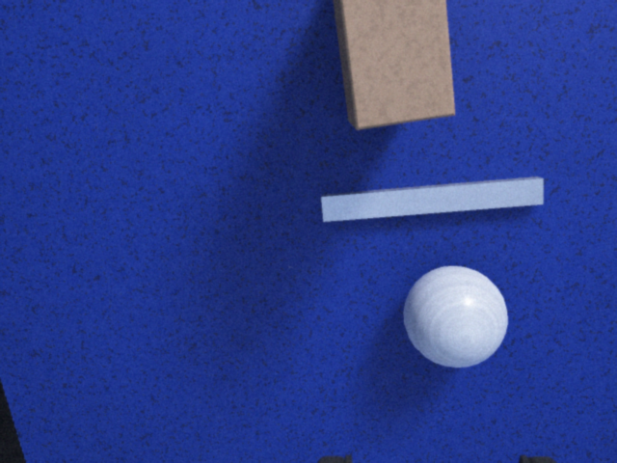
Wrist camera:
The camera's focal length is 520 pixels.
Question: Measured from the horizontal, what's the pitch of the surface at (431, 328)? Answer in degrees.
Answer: 37

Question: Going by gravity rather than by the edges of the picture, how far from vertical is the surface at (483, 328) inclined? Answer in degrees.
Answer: 68

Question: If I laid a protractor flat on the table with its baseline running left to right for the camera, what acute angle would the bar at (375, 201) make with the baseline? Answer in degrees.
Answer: 5

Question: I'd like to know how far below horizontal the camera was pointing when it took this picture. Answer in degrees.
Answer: 76

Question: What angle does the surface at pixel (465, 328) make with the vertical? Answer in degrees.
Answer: 81

